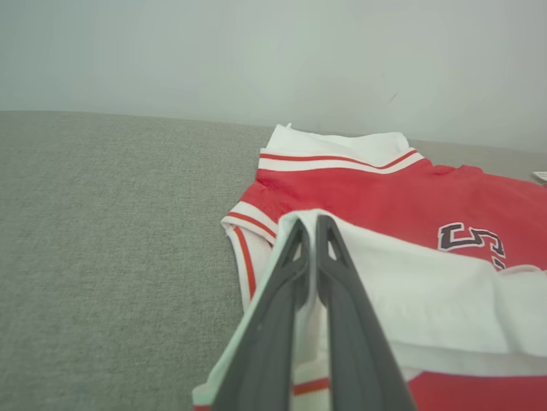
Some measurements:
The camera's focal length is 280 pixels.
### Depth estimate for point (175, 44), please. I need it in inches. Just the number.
15.5

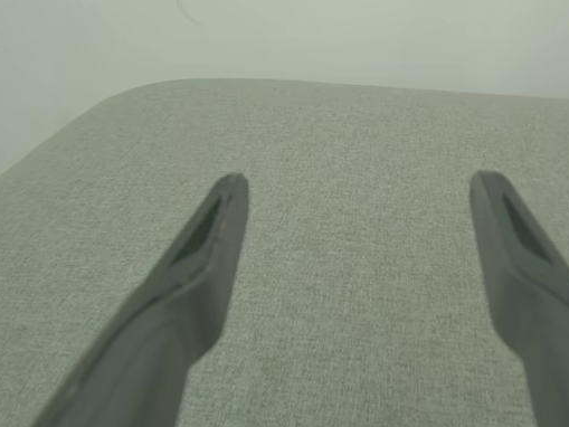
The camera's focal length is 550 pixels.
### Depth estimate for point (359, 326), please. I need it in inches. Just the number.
9.6

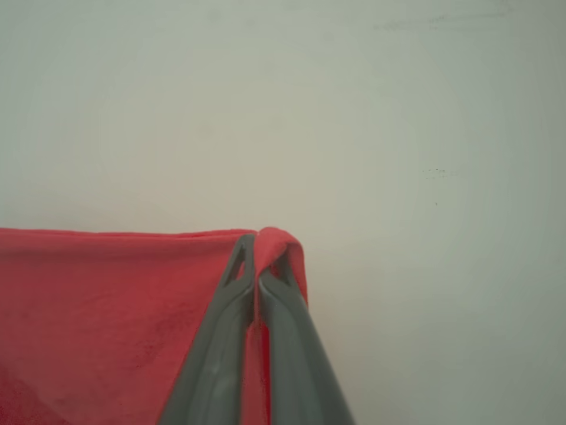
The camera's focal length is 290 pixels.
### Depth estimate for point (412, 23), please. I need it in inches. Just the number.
8.9

